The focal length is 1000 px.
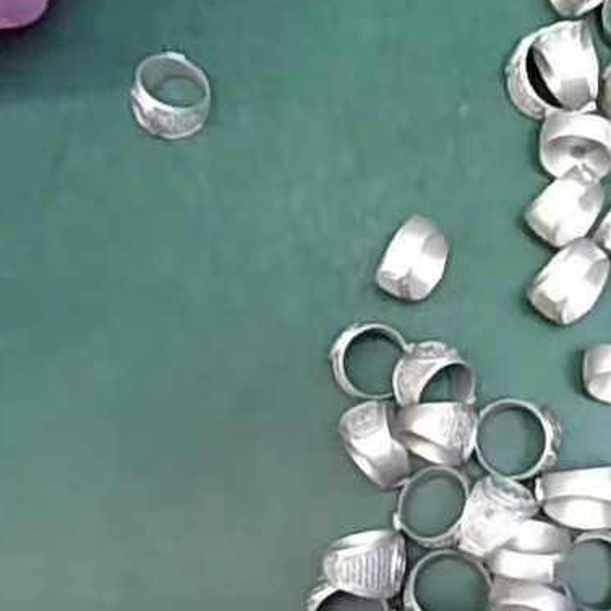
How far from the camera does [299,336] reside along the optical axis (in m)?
0.323

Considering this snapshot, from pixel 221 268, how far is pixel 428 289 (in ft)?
0.225

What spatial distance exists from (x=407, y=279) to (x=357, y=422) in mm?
47

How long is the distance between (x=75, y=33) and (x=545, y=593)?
9.62 inches

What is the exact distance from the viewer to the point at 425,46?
1.134 feet

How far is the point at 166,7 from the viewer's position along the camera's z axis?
1.195ft

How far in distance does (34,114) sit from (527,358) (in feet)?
0.610

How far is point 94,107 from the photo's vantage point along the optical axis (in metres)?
0.360

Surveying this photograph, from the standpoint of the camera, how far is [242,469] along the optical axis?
1.030ft

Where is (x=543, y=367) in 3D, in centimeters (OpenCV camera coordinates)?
(7.5, 1.9, 31.1)

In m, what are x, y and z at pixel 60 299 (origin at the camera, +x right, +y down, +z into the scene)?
(-0.078, -0.001, 0.341)

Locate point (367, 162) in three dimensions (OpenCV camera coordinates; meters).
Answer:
(0.021, -0.047, 0.340)

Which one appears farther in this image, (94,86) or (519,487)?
(94,86)

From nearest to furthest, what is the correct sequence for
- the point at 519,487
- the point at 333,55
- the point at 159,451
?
the point at 519,487 < the point at 159,451 < the point at 333,55

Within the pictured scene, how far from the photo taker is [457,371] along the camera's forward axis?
30.2 cm

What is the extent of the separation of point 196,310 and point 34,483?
74 mm

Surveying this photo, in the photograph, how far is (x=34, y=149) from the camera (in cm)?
35.9

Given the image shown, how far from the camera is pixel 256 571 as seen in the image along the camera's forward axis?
0.306 meters

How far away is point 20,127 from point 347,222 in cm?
11.7

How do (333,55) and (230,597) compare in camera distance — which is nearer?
(230,597)

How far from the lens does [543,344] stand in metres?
0.312

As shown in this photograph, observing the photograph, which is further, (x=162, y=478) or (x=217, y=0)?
(x=217, y=0)

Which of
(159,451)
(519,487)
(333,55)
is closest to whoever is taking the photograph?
(519,487)
